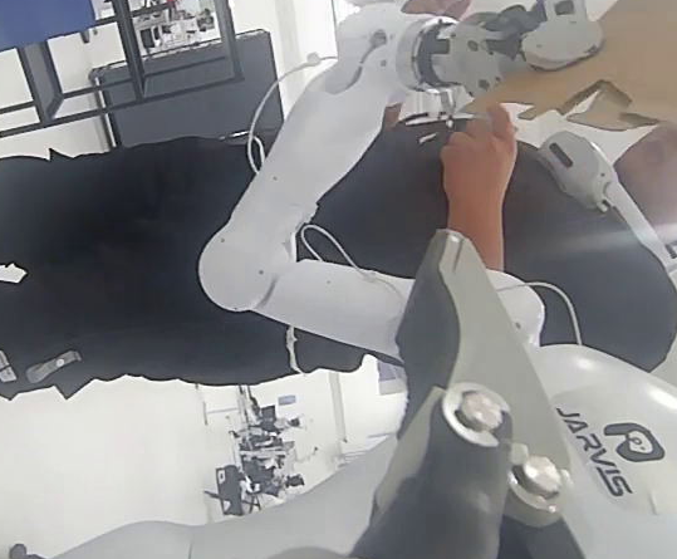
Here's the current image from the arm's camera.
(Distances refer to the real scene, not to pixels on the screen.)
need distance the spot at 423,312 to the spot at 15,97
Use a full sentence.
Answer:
The distance separating the spot at 423,312 and the spot at 15,97 is roughly 9.1 feet.
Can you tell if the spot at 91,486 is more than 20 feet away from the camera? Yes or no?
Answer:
No.
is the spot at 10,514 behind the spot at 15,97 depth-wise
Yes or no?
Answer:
No.
